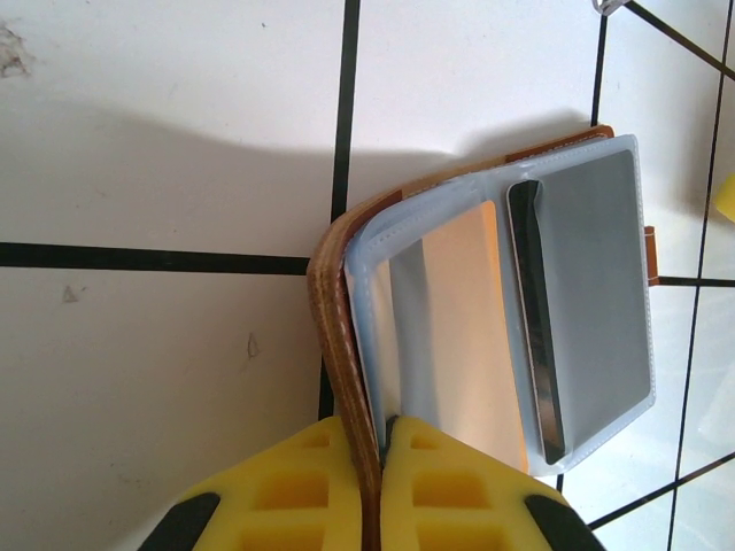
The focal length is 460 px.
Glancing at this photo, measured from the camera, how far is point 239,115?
0.091 metres

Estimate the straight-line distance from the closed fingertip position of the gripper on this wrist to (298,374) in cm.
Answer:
2.3

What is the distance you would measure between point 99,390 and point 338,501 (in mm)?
50

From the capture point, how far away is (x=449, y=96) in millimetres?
121

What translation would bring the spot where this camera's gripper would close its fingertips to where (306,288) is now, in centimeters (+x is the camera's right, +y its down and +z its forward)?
(-1.5, -3.2, 0.9)

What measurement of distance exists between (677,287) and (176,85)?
21.7cm

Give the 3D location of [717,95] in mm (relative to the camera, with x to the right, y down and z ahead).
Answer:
(163, -84, 208)

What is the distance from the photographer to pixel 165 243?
0.086 m

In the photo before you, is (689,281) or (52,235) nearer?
(52,235)

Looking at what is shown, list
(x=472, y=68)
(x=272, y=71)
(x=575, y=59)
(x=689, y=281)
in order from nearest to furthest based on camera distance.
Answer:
(x=272, y=71) → (x=472, y=68) → (x=575, y=59) → (x=689, y=281)

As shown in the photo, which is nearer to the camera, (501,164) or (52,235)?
(52,235)

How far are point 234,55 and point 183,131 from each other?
0.062 ft

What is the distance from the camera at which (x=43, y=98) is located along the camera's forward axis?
73 mm

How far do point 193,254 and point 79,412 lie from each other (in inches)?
1.36

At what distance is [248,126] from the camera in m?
0.092

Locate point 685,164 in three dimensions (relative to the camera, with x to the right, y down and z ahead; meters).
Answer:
(0.140, -0.050, 0.197)

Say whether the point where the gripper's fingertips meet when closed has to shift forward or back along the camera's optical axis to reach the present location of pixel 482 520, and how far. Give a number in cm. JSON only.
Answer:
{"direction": "back", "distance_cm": 3.6}

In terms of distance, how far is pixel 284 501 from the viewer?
72mm

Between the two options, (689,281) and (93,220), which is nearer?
(93,220)

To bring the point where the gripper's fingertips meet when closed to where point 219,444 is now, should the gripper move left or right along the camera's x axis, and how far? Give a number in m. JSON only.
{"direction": "left", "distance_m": 0.032}

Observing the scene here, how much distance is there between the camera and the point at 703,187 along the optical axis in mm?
209

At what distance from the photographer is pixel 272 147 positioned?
95 millimetres

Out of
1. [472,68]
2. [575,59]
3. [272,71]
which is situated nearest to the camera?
[272,71]

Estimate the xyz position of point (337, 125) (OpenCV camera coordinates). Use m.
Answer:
(-0.006, -0.035, 0.103)

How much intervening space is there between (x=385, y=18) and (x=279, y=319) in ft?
0.247

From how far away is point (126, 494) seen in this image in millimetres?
86

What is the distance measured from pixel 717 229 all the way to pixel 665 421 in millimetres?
98
